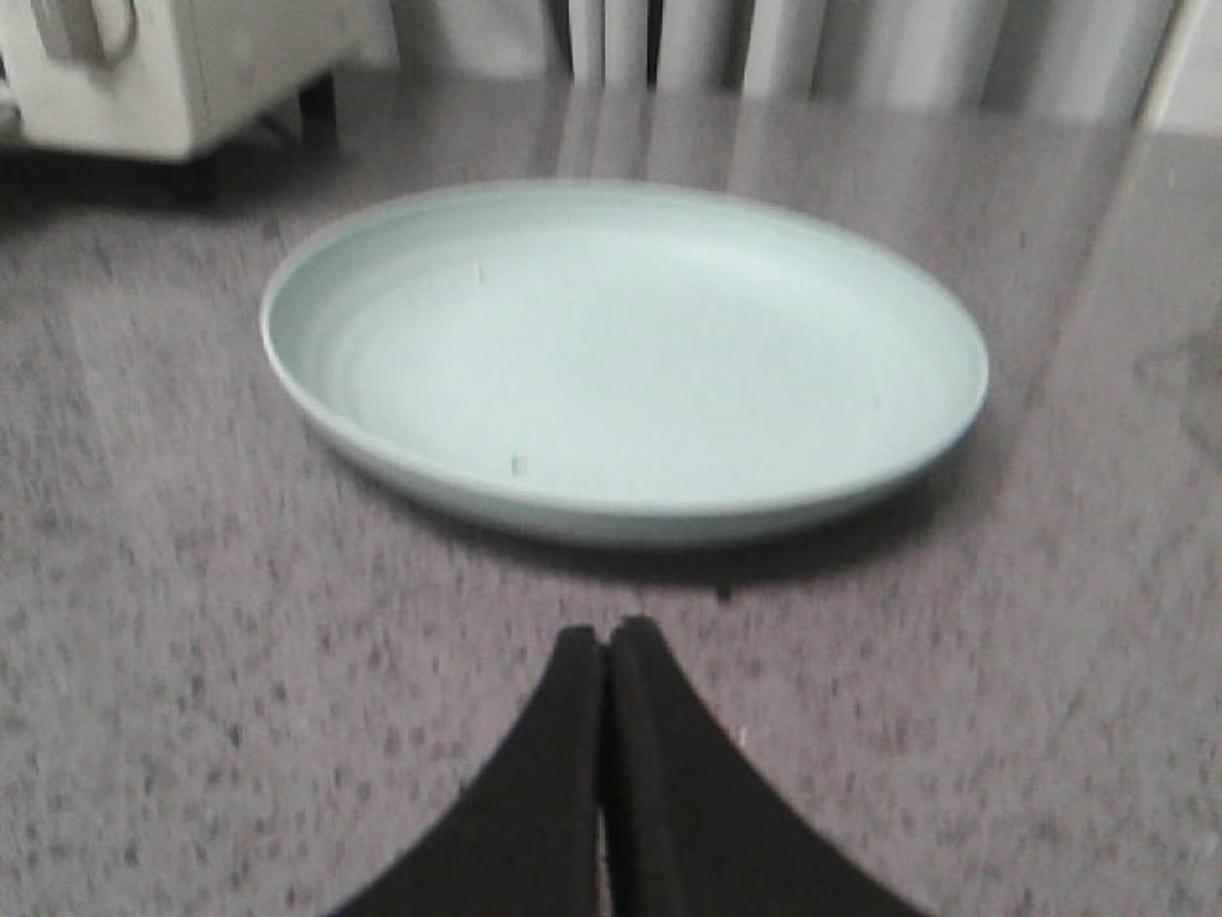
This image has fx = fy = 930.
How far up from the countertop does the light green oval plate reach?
roughly 2.7 cm

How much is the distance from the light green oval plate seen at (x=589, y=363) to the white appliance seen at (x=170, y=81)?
roughly 18.2 cm

